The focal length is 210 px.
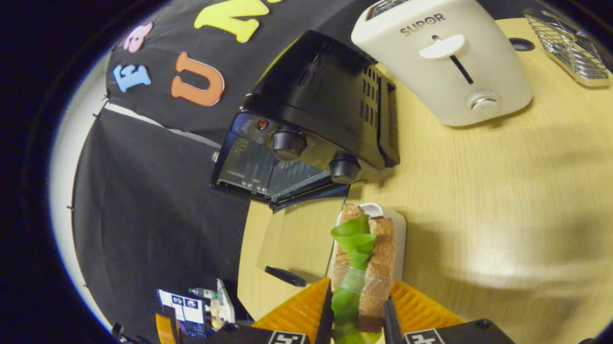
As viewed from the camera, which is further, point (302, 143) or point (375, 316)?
point (302, 143)

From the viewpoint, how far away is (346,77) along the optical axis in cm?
21.3

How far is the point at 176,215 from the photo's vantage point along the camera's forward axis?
45.24 inches

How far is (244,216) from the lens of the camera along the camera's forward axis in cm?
129.4

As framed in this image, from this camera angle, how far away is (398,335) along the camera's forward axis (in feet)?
0.17

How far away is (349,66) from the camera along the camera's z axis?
227 mm

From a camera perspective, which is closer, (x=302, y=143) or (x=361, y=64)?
(x=302, y=143)

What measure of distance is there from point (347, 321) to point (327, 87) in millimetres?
216

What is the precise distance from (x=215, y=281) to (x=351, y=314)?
1.39 m

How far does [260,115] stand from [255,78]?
62.8 cm

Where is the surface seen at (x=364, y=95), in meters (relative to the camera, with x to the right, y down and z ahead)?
(0.063, -0.104, 0.222)

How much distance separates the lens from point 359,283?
91mm

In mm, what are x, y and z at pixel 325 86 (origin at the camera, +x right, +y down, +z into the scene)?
(14, -97, 188)

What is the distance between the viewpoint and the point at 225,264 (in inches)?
45.59

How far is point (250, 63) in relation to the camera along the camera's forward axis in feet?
1.97

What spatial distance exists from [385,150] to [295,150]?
0.10 meters

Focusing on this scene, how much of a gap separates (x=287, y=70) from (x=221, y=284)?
137.2 cm

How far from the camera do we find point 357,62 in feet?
0.79

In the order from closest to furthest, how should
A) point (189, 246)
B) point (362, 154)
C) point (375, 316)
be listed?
point (375, 316) → point (362, 154) → point (189, 246)

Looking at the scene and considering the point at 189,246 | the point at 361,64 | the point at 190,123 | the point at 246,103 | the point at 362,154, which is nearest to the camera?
the point at 246,103

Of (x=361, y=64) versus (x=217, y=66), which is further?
(x=217, y=66)

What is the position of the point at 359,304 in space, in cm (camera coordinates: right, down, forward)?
(2.5, 7.9, 8.4)

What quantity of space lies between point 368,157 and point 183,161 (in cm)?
108.3
